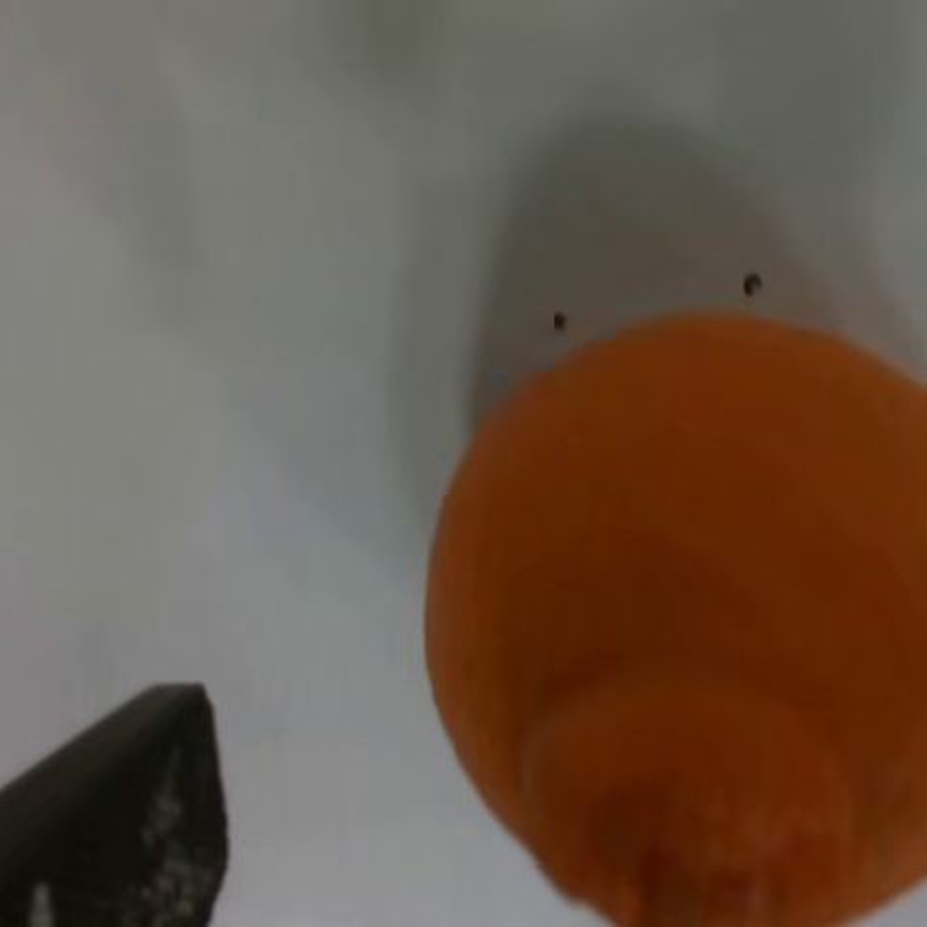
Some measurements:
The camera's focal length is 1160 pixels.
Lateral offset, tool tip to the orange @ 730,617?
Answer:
Right 0.3 in
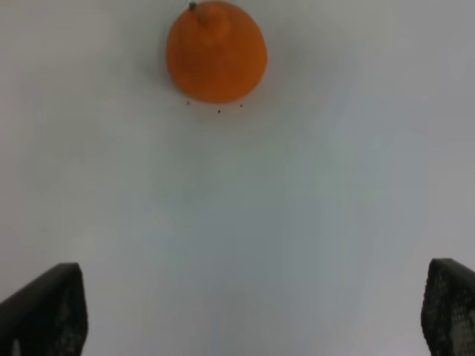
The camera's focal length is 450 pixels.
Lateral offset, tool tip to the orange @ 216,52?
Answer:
Left 0.7 in
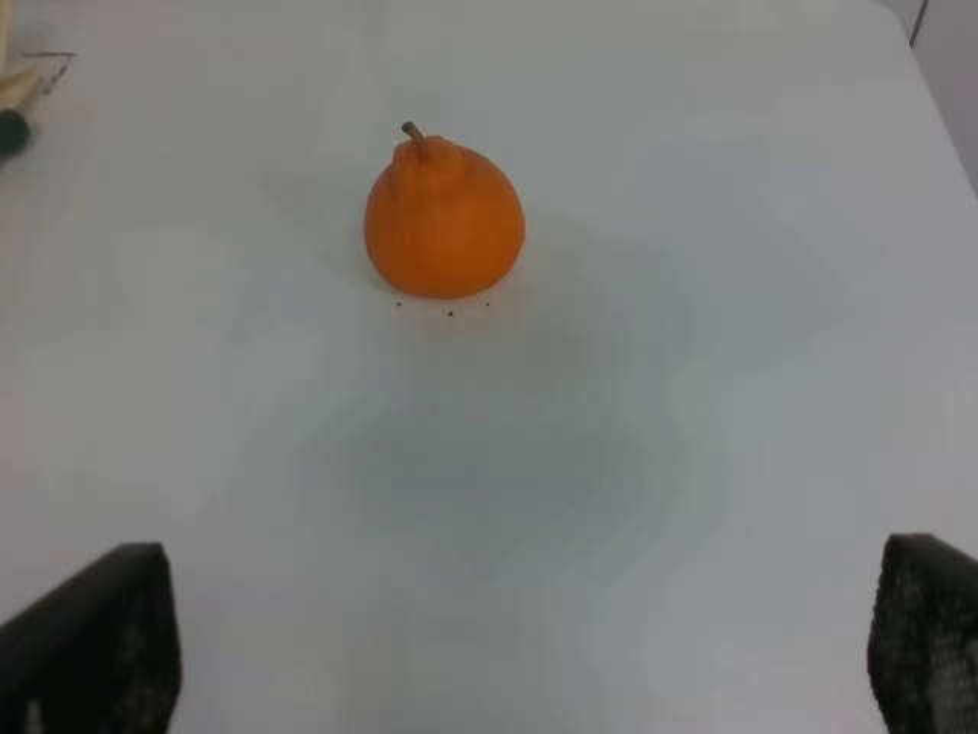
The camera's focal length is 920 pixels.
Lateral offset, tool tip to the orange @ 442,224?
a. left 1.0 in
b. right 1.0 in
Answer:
a
